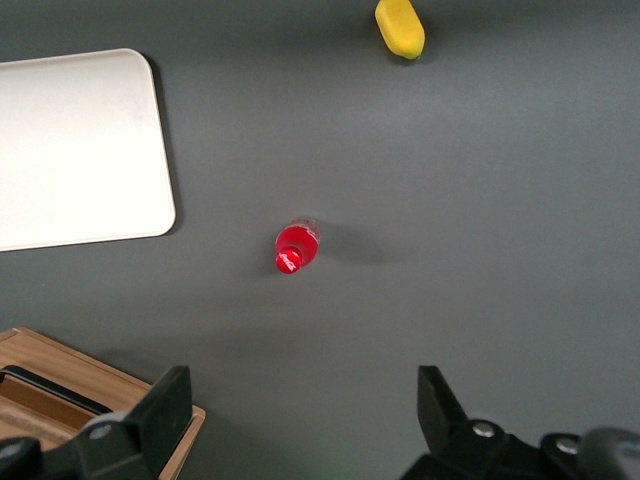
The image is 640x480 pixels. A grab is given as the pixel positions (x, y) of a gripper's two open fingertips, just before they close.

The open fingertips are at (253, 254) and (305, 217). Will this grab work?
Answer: No

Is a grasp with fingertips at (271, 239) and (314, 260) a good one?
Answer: Yes

